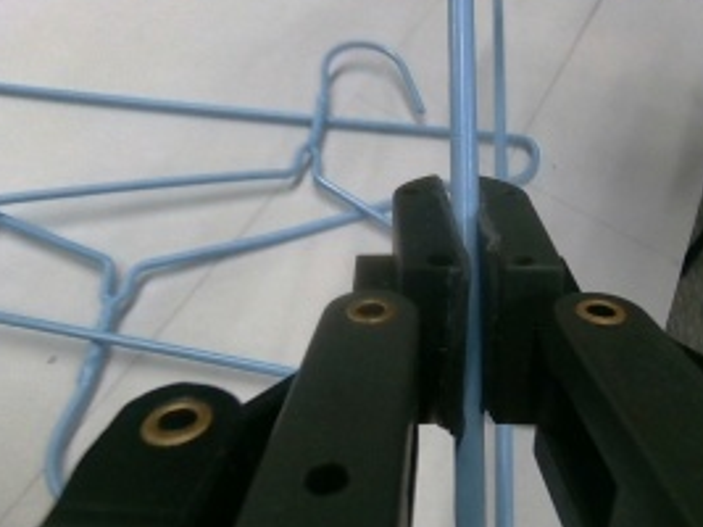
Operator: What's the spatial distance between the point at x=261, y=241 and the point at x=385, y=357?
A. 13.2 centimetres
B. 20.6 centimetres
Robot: B
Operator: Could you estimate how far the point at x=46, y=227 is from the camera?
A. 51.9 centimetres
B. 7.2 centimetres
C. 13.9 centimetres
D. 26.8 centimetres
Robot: D
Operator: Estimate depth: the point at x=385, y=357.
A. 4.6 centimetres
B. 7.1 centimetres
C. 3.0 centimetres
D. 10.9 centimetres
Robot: B
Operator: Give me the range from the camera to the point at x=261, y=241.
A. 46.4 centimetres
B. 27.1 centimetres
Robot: B
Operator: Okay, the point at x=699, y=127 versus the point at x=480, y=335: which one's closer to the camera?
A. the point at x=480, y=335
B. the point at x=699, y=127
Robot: A
